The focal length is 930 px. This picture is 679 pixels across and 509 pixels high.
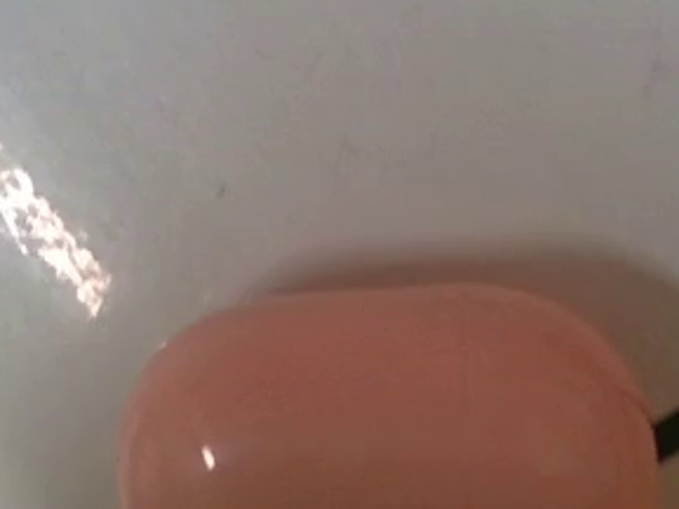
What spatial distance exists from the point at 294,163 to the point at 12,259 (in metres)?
0.028

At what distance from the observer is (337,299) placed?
7.5 cm

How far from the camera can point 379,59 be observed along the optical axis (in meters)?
0.079

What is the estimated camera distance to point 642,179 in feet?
0.260

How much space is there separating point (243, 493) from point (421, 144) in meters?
0.033

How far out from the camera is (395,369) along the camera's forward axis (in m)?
0.069

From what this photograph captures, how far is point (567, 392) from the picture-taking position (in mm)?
68

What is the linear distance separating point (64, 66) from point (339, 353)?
0.117 feet

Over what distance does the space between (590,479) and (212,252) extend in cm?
3.9

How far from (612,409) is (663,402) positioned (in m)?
0.017

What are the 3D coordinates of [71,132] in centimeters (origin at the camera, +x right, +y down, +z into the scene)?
(-2.4, -1.1, 8.4)

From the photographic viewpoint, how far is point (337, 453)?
68 mm

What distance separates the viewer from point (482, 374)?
6.8 centimetres

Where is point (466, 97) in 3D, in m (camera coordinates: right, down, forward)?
(0.011, -0.013, 0.079)

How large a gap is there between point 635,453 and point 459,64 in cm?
3.5

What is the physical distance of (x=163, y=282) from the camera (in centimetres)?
8.6

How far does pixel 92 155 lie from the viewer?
84 millimetres

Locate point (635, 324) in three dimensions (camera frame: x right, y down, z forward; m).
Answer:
(0.026, 0.006, 0.082)
